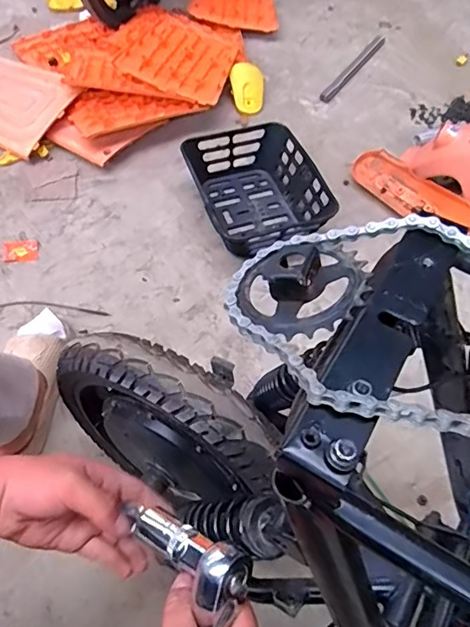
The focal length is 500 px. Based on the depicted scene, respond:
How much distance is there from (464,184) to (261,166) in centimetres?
44.8

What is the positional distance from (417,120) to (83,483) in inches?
51.51

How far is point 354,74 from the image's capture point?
4.792 ft

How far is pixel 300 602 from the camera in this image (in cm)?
52.4

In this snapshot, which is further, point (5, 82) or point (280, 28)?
point (280, 28)

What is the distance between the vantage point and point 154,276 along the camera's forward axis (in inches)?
40.37

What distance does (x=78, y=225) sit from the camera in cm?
108.2

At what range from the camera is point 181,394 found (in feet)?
1.62

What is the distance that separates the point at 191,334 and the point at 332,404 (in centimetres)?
72.4

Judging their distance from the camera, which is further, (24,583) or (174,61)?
(174,61)

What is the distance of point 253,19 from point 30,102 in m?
0.74

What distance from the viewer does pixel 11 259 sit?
1015 mm

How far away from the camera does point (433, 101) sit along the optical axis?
1.42 metres

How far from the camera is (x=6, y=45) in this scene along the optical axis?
142.0 centimetres

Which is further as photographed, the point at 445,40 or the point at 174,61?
the point at 445,40

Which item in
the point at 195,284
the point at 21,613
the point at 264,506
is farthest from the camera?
the point at 195,284

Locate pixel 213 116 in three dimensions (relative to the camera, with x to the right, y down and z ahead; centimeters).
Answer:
(-5.5, -50.2, 128.4)

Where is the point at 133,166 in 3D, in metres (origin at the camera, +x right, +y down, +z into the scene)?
(-0.242, -0.350, 1.192)

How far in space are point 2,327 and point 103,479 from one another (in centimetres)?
61.5

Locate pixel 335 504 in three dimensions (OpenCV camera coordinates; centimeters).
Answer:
(4.8, 9.1, 24.2)

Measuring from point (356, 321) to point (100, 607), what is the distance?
0.66 meters

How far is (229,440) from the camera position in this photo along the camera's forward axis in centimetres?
49.1

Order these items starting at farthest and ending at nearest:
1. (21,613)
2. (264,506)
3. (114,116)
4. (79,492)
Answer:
(114,116), (21,613), (79,492), (264,506)
